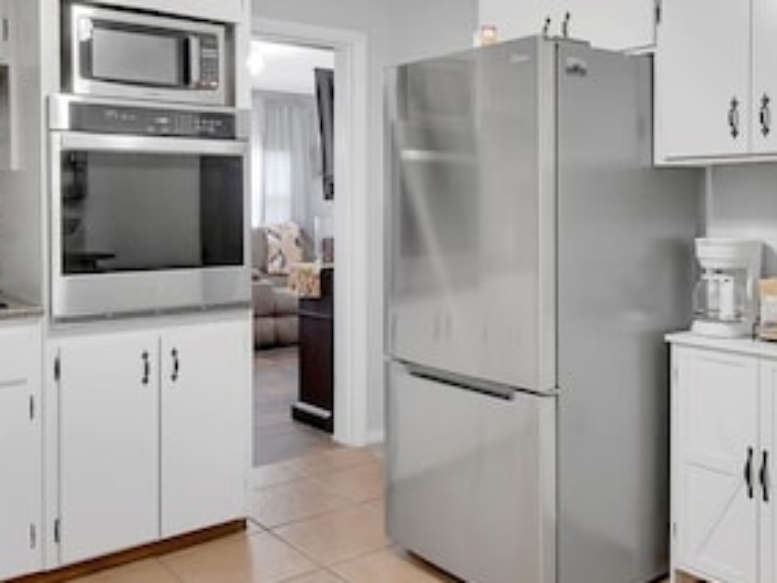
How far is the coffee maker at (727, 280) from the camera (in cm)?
287.7
